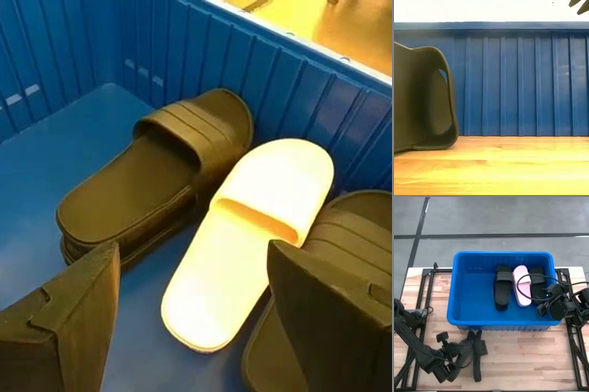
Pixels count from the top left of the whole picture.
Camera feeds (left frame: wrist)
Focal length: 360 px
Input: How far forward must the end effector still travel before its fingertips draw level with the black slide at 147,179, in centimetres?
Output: 26.9
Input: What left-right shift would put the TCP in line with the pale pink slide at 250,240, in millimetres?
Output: 70 to the right
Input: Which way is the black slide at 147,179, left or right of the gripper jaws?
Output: left
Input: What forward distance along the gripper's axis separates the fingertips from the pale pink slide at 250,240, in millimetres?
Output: 216
